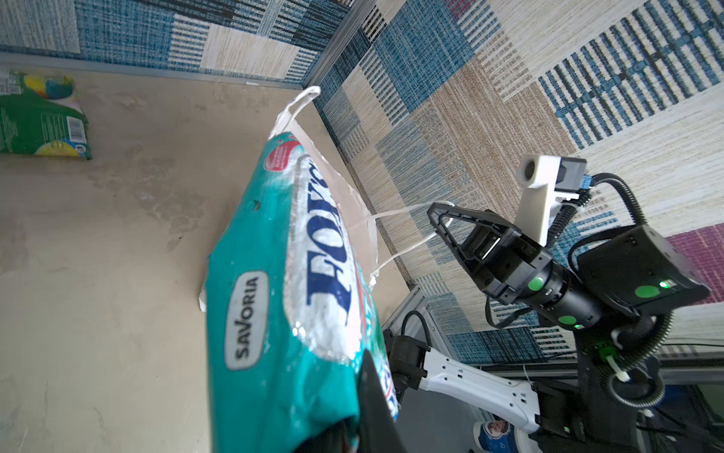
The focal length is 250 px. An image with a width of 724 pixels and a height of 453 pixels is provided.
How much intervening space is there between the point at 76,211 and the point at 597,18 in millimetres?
905

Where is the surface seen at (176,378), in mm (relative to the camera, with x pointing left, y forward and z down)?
(253, 374, 222)

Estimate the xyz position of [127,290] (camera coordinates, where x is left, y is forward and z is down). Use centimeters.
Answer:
(32.7, 37.6, 10.1)

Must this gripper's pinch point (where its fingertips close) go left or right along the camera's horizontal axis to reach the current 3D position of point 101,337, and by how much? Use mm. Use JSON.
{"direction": "left", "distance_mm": 332}

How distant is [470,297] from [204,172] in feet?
2.466

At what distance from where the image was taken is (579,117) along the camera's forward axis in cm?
49.2

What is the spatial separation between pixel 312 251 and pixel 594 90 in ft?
2.151

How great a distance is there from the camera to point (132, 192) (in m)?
0.427

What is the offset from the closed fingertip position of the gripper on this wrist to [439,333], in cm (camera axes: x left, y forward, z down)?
(-29.9, 72.5, 29.6)

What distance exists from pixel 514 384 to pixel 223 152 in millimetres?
724

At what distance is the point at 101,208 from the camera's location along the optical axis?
392 mm

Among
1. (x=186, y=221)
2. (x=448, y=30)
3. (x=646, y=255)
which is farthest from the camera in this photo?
(x=448, y=30)

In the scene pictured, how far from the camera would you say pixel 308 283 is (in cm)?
6.9

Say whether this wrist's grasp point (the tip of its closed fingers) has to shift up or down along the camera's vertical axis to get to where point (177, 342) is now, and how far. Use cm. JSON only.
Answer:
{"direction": "down", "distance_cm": 12.8}

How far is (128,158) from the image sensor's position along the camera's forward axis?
1.448 feet

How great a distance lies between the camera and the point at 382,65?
713 mm

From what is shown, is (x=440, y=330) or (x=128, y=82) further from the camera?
(x=440, y=330)

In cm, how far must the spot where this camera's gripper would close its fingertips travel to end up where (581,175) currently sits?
28.6

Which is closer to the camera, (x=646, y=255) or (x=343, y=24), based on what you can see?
(x=646, y=255)

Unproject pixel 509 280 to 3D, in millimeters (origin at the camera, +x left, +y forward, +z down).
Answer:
(-159, 247, 57)

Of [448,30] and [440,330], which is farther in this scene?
[440,330]

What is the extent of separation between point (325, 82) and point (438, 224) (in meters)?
0.739

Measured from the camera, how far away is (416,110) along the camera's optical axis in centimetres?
68.8

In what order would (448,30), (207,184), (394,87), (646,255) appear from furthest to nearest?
(394,87)
(448,30)
(207,184)
(646,255)

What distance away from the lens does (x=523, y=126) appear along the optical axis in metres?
0.550

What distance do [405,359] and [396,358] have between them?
18mm

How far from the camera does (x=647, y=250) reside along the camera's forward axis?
0.225 meters
